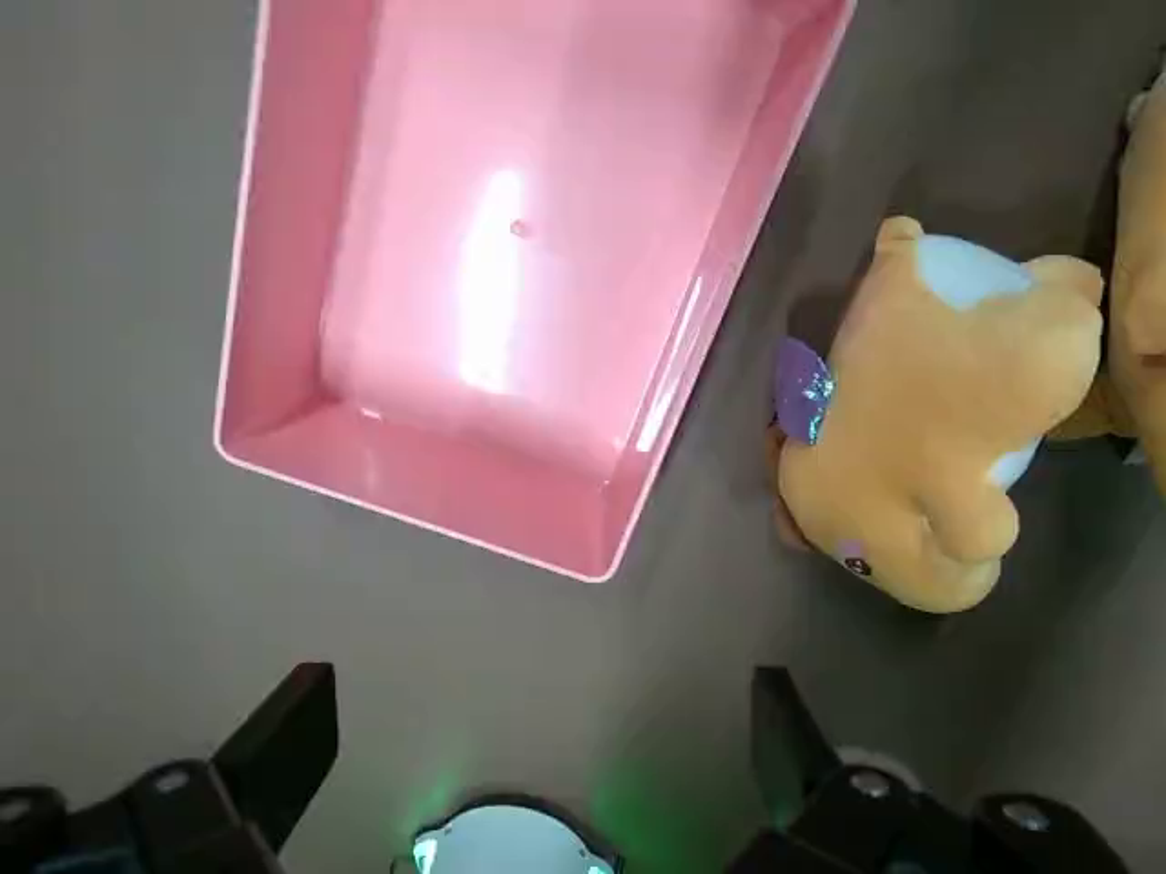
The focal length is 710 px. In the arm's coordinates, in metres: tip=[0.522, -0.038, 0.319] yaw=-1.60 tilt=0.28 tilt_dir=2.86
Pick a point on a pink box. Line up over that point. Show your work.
Pink box: pixel (503, 201)
Where the gripper would land: (617, 333)
Gap right in the picture ≈ -0.068 m
Gap up in the picture ≈ 0.080 m
Picture right, in the arm's axes = (cos(yaw), sin(yaw)) = (cos(-1.60), sin(-1.60)) = (-0.029, -1.000)
Picture up, in the arm's axes = (-sin(yaw), cos(yaw)) = (1.000, -0.029)
Move = gap right × picture right + gap up × picture up = -0.068 × (-0.029, -1.000) + 0.080 × (1.000, -0.029) = (0.082, 0.066) m
New position = tip + move = (0.522, -0.038) + (0.082, 0.066) = (0.604, 0.028) m
Length of the move = √(0.082² + 0.066²) = 0.105 m
Lined up already (within 0.02 m)? 0.105 ≥ 0.02, so no
